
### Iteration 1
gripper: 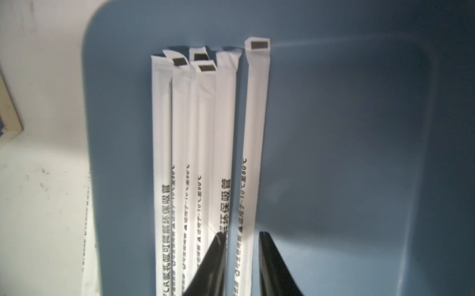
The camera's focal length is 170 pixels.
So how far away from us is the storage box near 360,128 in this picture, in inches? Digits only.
3.6
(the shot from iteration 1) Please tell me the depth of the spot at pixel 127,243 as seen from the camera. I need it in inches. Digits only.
4.5

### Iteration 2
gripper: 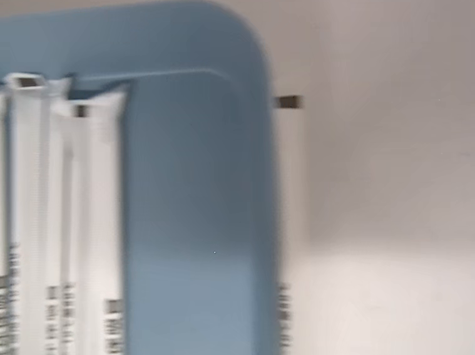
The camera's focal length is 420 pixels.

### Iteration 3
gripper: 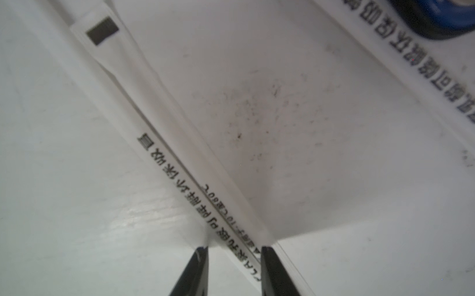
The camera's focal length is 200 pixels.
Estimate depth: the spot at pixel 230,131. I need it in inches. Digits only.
3.3
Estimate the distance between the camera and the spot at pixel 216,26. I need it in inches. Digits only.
2.8
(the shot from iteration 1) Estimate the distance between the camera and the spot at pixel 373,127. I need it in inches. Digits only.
3.5
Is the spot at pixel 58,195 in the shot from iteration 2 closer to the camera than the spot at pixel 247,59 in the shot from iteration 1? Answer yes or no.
no
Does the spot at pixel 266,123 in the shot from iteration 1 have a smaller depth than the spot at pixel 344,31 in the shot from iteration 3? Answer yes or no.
no
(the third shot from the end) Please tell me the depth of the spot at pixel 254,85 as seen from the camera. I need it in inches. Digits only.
3.9
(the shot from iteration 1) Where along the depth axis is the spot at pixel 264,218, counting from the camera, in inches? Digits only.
4.3
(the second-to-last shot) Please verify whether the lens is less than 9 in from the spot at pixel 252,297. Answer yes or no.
yes
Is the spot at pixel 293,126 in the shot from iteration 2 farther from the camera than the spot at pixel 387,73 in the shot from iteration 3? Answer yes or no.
yes
